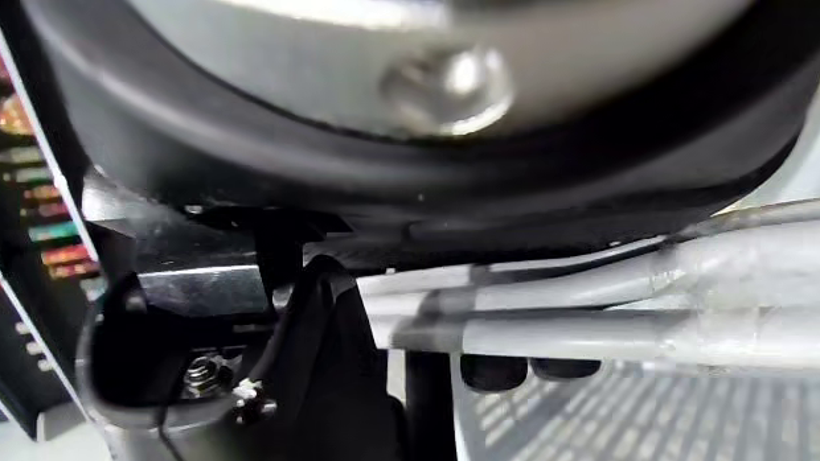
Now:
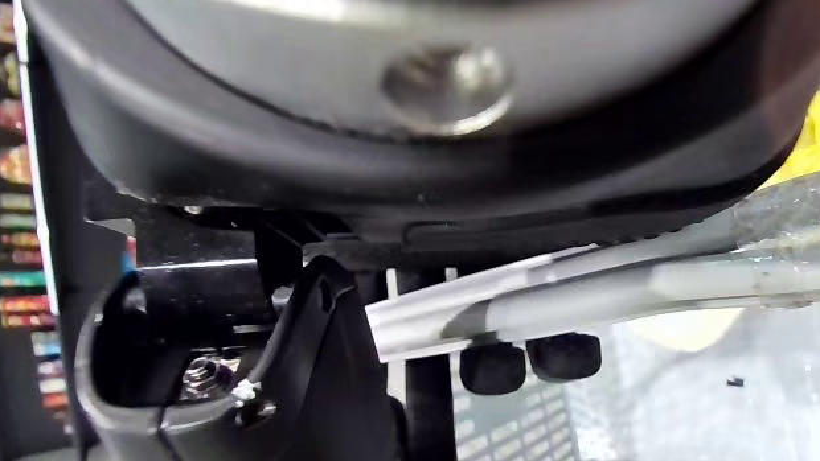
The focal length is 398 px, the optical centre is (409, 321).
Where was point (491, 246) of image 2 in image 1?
on the gripper
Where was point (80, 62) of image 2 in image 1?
on the gripper
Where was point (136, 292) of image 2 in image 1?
on the gripper
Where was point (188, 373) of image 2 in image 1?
on the gripper
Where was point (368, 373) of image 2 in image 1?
on the gripper
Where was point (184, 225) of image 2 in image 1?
on the gripper
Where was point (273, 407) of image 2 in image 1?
on the gripper
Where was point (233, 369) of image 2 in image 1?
on the gripper
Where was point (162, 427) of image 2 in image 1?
on the gripper
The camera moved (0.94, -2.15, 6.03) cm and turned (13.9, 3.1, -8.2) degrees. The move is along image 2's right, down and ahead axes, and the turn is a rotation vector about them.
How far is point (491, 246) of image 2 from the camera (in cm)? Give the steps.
Match in image 1: it moves with the camera, so can't triangulate
Estimated depth ≈ 8.1 cm
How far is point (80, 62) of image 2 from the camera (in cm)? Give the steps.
Match in image 1: it moves with the camera, so can't triangulate
Estimated depth ≈ 4.0 cm
